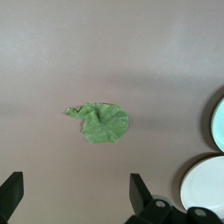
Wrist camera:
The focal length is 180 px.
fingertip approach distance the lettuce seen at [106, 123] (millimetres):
280
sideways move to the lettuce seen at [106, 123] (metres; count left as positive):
-0.054
